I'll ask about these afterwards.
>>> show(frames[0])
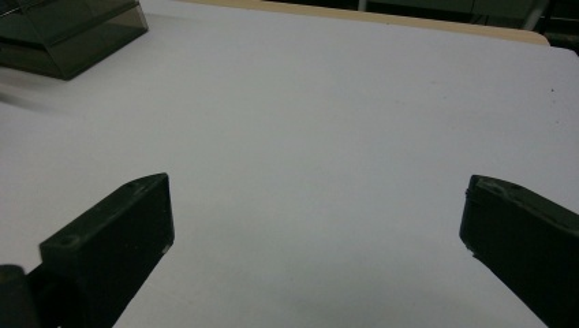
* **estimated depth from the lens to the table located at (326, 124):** 10 inches.
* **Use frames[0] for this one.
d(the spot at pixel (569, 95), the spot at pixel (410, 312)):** 10 inches.
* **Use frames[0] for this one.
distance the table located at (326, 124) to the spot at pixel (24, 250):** 9 inches.
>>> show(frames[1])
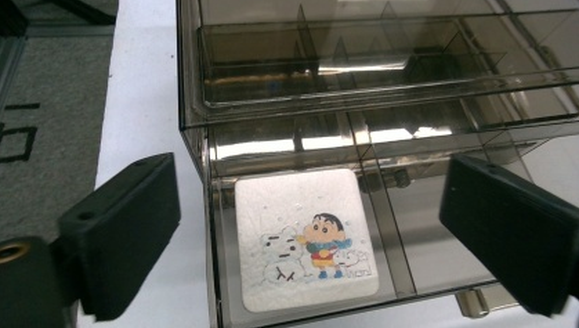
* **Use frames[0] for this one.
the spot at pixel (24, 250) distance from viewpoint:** 7 inches.
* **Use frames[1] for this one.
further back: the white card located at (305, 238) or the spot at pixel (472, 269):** The spot at pixel (472, 269).
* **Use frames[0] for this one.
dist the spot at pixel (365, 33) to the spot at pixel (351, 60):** 3 inches.
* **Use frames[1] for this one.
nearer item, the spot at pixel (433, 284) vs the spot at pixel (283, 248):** The spot at pixel (283, 248).
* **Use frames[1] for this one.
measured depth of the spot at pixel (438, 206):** 9 inches.
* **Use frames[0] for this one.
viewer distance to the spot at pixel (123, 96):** 11 inches.
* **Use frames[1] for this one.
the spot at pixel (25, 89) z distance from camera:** 40 inches.
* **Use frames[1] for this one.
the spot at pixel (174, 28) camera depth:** 11 inches.
